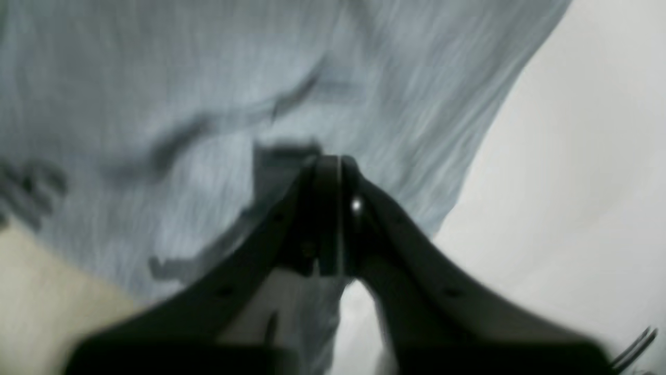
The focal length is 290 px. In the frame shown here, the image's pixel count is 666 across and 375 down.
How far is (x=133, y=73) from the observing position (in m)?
0.165

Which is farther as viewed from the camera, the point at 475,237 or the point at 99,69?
the point at 475,237

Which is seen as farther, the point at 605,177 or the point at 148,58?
the point at 605,177

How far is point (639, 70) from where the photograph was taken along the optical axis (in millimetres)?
203

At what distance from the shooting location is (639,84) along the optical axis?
0.207 m

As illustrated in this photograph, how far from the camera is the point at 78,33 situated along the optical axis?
6.11 inches

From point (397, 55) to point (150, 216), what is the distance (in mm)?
194

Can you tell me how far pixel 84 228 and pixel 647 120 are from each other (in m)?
0.421

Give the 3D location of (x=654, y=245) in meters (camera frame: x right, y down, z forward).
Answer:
(0.301, 0.054, 0.262)

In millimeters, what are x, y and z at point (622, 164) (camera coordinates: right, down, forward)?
(235, -19, 229)

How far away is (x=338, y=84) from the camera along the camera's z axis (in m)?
0.180

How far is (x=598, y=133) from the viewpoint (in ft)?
0.712

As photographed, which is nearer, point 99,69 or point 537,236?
point 99,69

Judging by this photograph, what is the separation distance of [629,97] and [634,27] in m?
0.049

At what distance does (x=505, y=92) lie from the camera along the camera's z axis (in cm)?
19.6

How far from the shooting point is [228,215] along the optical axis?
0.193m

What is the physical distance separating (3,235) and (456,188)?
315mm

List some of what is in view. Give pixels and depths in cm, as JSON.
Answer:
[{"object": "shirt", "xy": [182, 104], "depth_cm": 17.3}]
